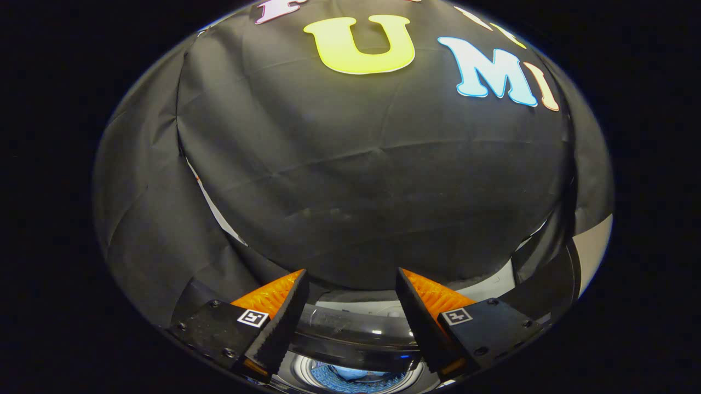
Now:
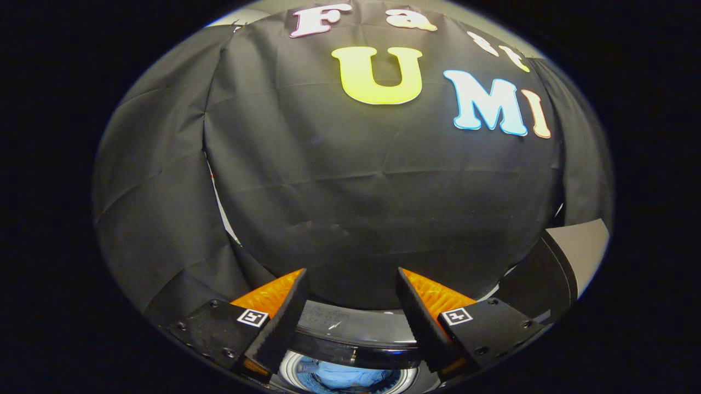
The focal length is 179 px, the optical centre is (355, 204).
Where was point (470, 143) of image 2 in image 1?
[478, 112]
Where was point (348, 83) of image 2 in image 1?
[327, 55]
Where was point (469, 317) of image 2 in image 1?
on the gripper
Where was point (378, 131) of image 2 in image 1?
[369, 102]
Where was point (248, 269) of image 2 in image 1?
[253, 265]
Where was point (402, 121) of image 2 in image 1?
[397, 89]
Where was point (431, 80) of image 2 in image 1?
[425, 46]
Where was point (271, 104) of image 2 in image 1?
[244, 91]
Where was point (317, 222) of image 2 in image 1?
[315, 209]
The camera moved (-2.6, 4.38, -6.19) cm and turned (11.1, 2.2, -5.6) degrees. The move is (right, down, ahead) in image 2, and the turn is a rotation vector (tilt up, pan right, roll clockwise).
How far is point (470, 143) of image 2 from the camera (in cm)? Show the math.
Match in image 1: (478, 112)
Lens distortion: too large to triangulate
Depth ≈ 53.7 cm
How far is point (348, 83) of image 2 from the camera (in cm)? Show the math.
Match in image 1: (327, 55)
Lens distortion: too large to triangulate
Depth ≈ 47.3 cm
